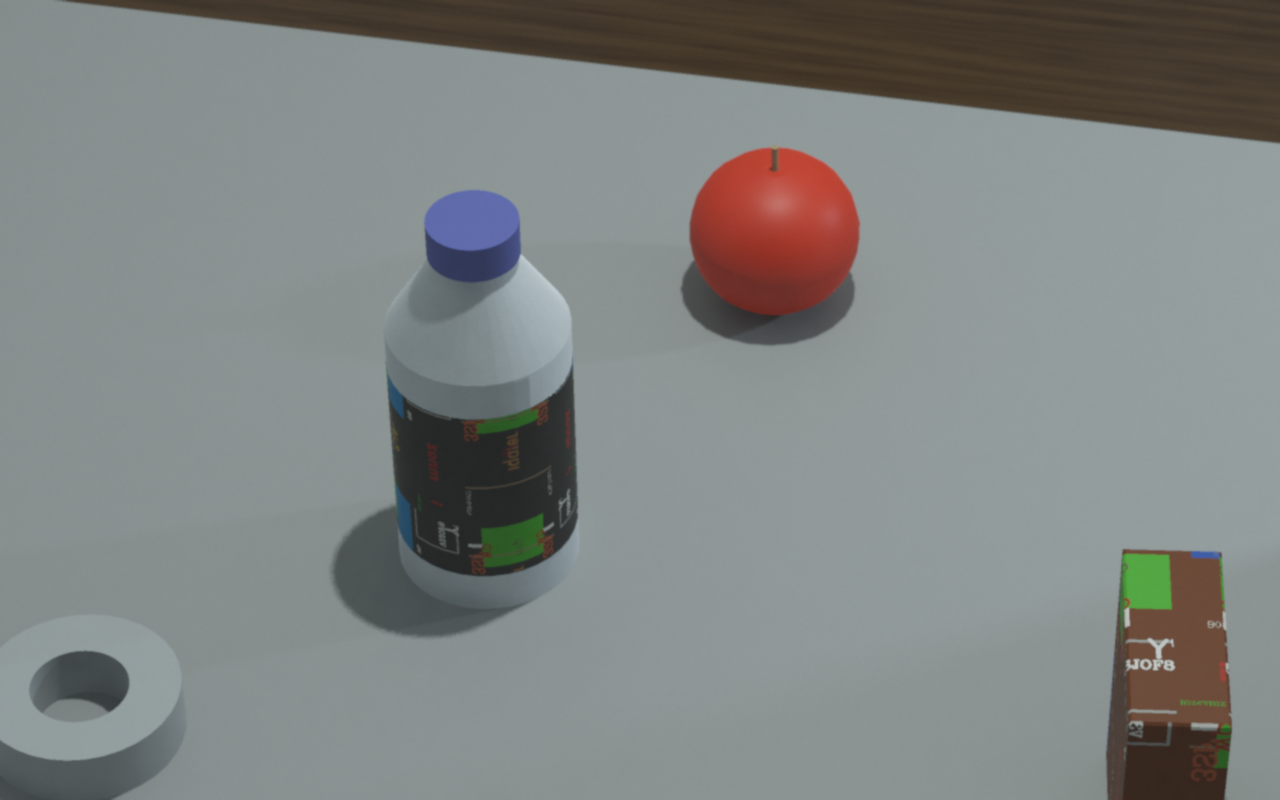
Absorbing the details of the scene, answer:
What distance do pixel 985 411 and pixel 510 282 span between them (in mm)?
214

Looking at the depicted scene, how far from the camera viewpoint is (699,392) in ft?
4.952

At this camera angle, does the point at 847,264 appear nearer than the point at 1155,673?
No

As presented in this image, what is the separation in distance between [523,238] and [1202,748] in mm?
404

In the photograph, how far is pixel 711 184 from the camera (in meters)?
1.520

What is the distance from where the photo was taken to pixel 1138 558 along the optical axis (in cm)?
131.2

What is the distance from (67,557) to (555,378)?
18.9cm

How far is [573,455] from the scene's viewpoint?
141.7cm

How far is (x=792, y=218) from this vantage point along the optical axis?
1.502m

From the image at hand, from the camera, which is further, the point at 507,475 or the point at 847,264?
the point at 847,264

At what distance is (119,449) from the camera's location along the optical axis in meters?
1.492

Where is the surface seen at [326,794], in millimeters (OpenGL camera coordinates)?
(-99, -125, -1369)

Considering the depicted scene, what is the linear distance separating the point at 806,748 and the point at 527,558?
11.5 cm

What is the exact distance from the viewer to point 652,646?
1416mm

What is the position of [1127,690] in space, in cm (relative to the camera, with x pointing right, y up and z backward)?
(14.3, -8.5, -127.2)

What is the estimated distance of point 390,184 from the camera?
1598 millimetres

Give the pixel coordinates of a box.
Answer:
(1169, 679)
